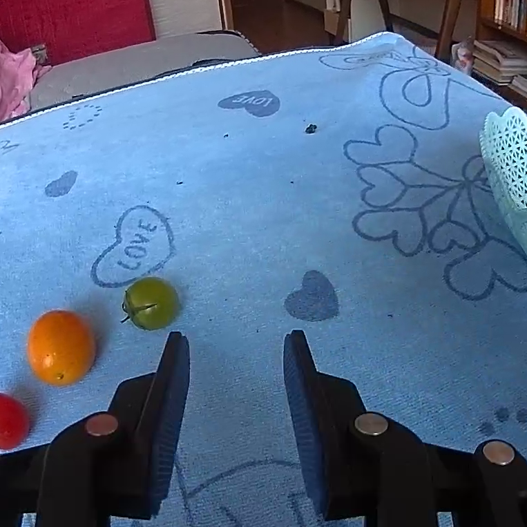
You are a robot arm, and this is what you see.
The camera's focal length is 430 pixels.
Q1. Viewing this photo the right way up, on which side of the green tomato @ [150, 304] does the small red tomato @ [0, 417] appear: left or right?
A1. left

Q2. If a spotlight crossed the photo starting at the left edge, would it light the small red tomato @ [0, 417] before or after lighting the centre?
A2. before

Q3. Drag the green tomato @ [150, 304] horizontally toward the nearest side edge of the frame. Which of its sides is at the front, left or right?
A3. left

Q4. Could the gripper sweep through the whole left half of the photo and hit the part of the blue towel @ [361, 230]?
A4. no

